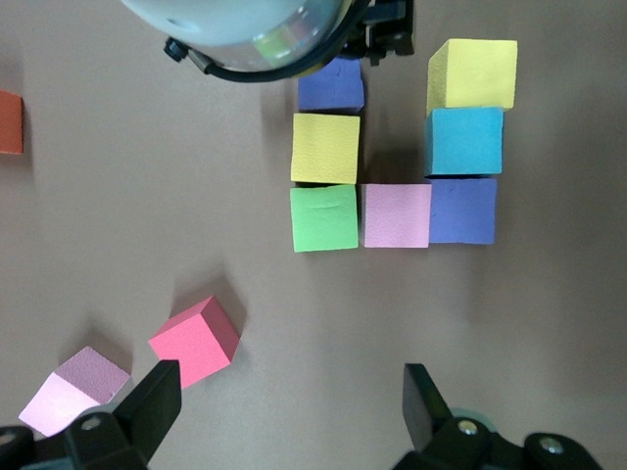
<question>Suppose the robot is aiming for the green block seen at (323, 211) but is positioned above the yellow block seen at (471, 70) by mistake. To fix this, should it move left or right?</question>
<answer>Left</answer>
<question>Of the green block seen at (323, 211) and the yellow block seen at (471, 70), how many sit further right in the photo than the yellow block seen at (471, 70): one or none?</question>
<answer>None</answer>
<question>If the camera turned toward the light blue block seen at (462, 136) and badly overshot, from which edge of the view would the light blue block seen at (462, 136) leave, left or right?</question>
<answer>Left</answer>
